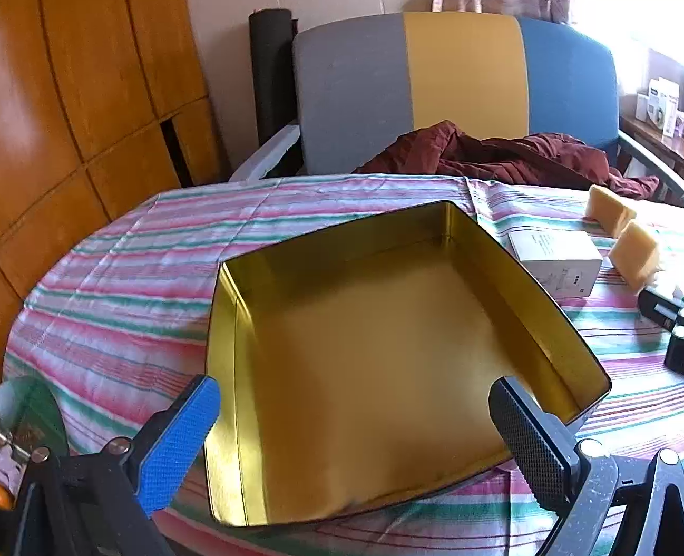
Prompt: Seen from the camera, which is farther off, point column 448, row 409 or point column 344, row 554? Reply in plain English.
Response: Comparing point column 448, row 409 with point column 344, row 554, the object at greater depth is point column 448, row 409.

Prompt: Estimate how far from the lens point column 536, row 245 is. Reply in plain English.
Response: The estimated depth of point column 536, row 245 from the camera is 278 millimetres.

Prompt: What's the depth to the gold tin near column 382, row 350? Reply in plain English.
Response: In camera coordinates, the gold tin near column 382, row 350 has a depth of 286 millimetres.

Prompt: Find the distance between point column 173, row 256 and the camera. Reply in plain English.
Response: The camera is separated from point column 173, row 256 by 480 millimetres.

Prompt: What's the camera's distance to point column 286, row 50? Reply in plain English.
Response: As far as I can tell, point column 286, row 50 is 957 millimetres from the camera.

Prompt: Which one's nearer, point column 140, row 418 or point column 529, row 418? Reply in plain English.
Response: When point column 140, row 418 and point column 529, row 418 are compared by distance to the camera, the closer is point column 529, row 418.

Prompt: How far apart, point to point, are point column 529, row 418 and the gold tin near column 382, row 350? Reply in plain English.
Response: Between point column 529, row 418 and the gold tin near column 382, row 350, the distance is 212 millimetres.

